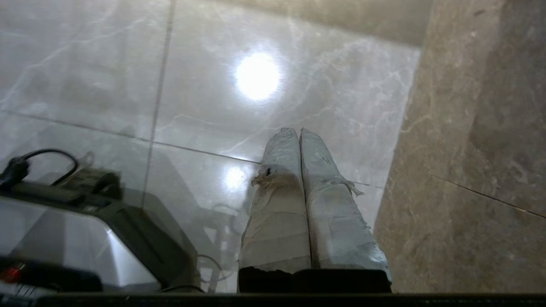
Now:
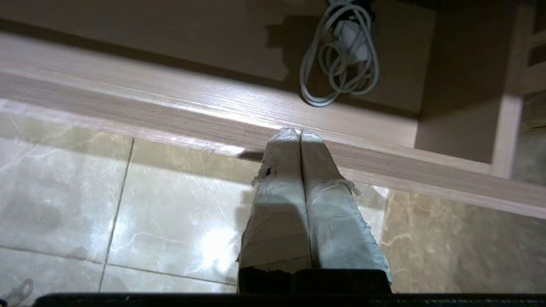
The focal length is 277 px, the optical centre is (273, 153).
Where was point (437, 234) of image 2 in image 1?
[457, 105]
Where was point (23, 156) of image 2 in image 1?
[72, 41]
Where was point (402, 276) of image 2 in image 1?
[419, 152]
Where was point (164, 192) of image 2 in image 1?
[200, 78]
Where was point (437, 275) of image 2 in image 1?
[453, 139]
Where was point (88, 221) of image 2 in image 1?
[135, 103]
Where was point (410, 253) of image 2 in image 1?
[429, 130]
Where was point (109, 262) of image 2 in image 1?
[155, 140]
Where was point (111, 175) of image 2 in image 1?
[152, 60]
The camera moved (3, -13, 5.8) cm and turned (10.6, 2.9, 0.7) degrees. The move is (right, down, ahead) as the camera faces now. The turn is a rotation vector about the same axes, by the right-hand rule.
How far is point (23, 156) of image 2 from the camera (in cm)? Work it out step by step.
In image 1: (72, 41)
Lens distortion: small
Corrected for the turn = (72, 41) rotated by (-10.6, -2.9, -0.7) degrees = (61, 96)
Disparity in y = 96 − 156 = -60 px
Pixels from centre = 96 − 153 = -57 px
Depth = (focal length × move down − pixels from centre × move ahead) / disparity = (277 × (-13) − (-57) × 5.8) / (-60) = (-3601 − (-330.6)) / (-60) = -3270.4 / (-60) = 54.5 cm
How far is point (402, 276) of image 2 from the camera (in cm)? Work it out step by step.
In image 1: (419, 152)
Lens distortion: small
Corrected for the turn = (419, 152) rotated by (-10.6, -2.9, -0.7) degrees = (404, 201)
Disparity in y = 201 − 276 = -75 px
Pixels from centre = 201 − 153 = 48 px
Depth = (focal length × move down − pixels from centre × move ahead) / disparity = (277 × (-13) − 48 × 5.8) / (-75) = (-3601 − 278.4) / (-75) = -3879.4 / (-75) = 51.7 cm
